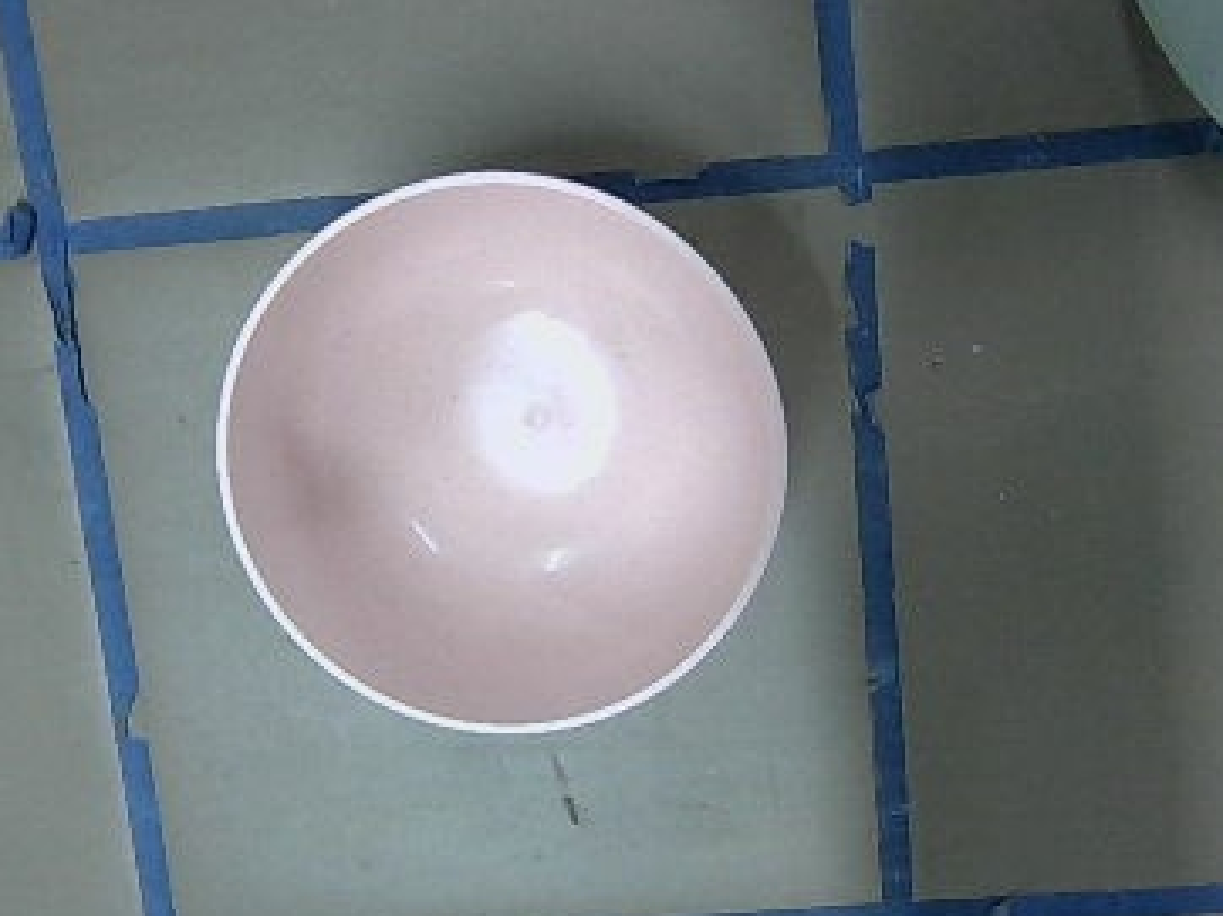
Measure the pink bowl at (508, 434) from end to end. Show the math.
True span ≈ 14.8 cm
Endpoints: (217, 452), (785, 452)
Apparent span = 785 - 217 = 568 px
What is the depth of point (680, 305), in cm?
42.8
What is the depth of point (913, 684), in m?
0.486
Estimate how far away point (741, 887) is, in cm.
50.1
